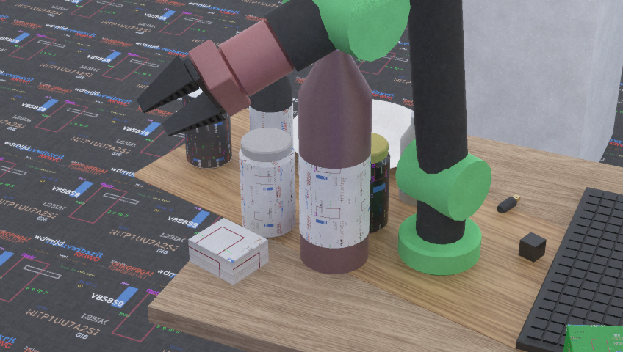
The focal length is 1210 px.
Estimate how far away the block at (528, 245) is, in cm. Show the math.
Physical size ~ 3.6 cm
Opposite edges: (520, 241), (544, 253)
Size in the image = sqrt((544 - 520)**2 + (253 - 241)**2) = 27 px
Depth = focal length * physical size / size in the image = 1210 * 3.6 / 27 = 161.3 cm
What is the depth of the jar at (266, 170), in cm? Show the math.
Physical size ~ 14.3 cm
Opposite edges: (266, 127), (268, 237)
Size in the image = sqrt((268 - 266)**2 + (237 - 127)**2) = 110 px
Depth = focal length * physical size / size in the image = 1210 * 14.3 / 110 = 157.3 cm
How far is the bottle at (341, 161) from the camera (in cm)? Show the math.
Physical size ~ 8.5 cm
Opposite edges: (299, 161), (370, 161)
Size in the image = 370 - 299 = 71 px
Depth = focal length * physical size / size in the image = 1210 * 8.5 / 71 = 144.9 cm
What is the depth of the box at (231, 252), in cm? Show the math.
Physical size ~ 9.2 cm
Opposite edges: (195, 234), (260, 267)
Size in the image = sqrt((260 - 195)**2 + (267 - 234)**2) = 73 px
Depth = focal length * physical size / size in the image = 1210 * 9.2 / 73 = 152.5 cm
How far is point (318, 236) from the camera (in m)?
1.484
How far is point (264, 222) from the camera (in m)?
1.556
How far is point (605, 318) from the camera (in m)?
1.406
